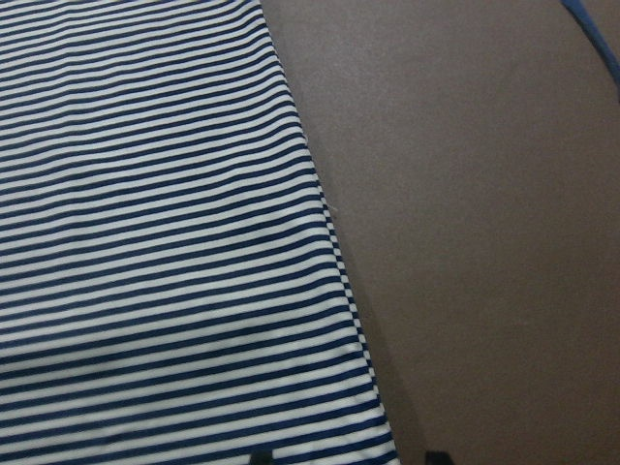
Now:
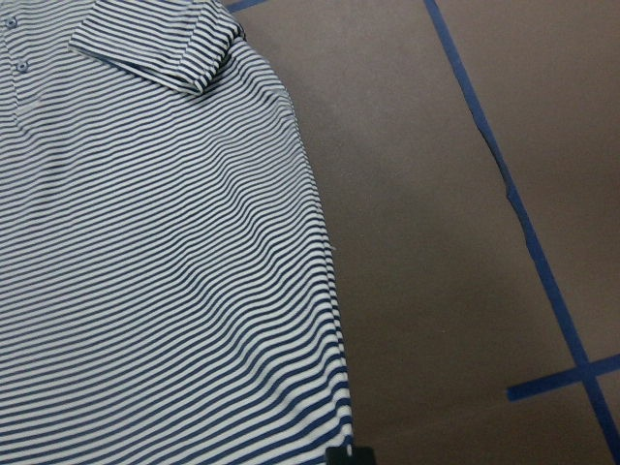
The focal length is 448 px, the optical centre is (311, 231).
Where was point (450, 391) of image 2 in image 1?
[541, 438]
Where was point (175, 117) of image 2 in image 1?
out of view
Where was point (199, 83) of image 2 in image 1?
out of view
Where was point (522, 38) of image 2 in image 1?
out of view
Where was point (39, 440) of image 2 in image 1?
out of view
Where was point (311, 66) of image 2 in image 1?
out of view
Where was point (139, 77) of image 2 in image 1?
out of view
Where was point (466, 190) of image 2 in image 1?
[550, 95]
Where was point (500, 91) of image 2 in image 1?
out of view
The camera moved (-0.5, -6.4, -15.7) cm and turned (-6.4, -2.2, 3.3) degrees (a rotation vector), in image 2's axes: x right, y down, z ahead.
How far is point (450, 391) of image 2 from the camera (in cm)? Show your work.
In image 1: (541, 438)
Lens distortion: small
Without the rotation = (541, 438) rotated by (6.4, 2.2, -3.3) degrees = (563, 370)
Parallax in x = 563 - 450 = 113 px
Pixels from centre = 563 - 311 = 252 px
Depth = (focal length · move right - pixels from centre · move ahead) / parallax = (448 · (-0.5) - 252 · (-15.7)) / 113 = (-224 - (-3956.4)) / 113 = 3732.4 / 113 = 33.0 cm
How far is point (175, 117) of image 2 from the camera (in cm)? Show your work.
In image 1: out of view, so can't triangulate
Depth ≈ 36.8 cm
